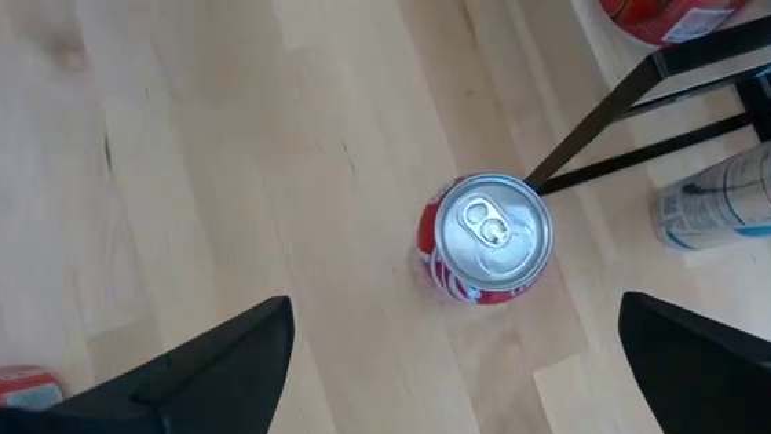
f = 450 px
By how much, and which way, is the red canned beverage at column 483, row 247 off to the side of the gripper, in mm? right by 20 mm
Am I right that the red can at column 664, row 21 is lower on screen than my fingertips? no
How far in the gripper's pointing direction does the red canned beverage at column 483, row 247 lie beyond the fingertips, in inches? 3.8 in
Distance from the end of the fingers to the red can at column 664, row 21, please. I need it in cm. 15.4 cm
